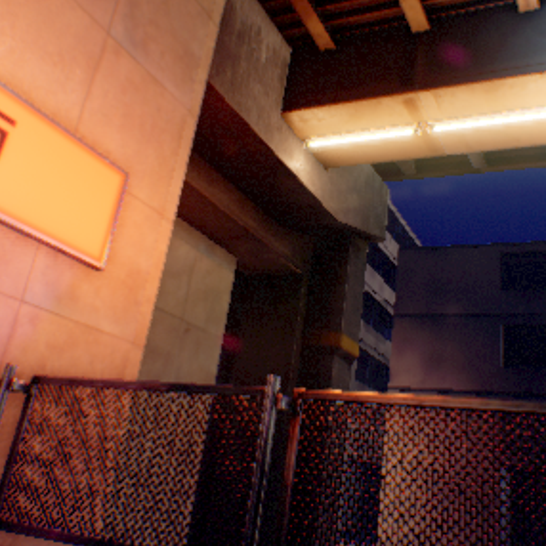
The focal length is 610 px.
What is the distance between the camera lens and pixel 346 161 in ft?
39.8

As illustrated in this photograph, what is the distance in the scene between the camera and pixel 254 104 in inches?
393

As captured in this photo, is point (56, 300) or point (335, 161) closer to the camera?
point (56, 300)

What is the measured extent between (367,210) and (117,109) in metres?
8.79

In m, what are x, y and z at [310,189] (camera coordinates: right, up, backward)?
(0.77, 1.66, -11.76)

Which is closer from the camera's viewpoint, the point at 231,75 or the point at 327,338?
the point at 231,75

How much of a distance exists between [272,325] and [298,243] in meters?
2.03

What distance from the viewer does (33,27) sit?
18.9ft

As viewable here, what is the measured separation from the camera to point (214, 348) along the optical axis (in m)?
13.4

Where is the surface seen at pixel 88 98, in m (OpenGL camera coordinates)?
(-1.87, 1.83, -6.35)

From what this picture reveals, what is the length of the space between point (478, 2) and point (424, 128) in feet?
7.43

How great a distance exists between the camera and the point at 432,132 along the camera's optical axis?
1064cm

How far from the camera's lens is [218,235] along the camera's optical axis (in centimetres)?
1306

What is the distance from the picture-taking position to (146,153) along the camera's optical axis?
710 centimetres

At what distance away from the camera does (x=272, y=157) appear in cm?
1073

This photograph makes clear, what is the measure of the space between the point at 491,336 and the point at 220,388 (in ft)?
68.5

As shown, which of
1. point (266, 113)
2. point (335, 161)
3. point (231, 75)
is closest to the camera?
point (231, 75)

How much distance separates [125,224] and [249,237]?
6.21 metres

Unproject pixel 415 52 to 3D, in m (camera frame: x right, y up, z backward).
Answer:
(2.43, 3.75, -9.85)

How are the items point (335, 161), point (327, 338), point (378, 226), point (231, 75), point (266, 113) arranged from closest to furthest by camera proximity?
point (231, 75), point (266, 113), point (335, 161), point (327, 338), point (378, 226)

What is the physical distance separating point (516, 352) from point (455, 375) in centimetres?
268

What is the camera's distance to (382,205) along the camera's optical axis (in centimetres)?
1554

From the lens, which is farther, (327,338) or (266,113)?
(327,338)
